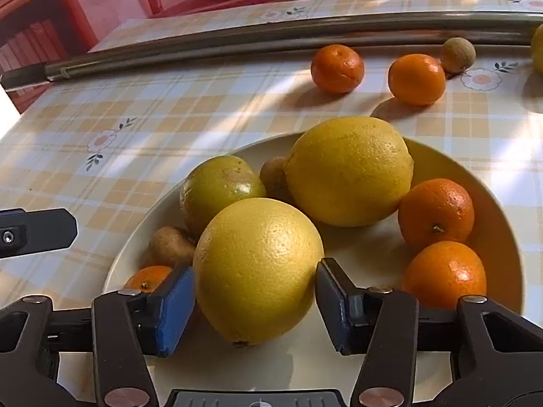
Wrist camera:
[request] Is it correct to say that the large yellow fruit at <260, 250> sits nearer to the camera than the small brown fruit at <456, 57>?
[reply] Yes.
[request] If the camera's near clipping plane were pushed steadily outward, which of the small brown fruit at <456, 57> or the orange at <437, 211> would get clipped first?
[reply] The orange.
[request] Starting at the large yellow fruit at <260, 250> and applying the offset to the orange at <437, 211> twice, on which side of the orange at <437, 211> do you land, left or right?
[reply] Right.
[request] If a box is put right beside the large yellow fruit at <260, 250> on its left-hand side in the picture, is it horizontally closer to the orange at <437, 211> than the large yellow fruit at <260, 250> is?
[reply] No.
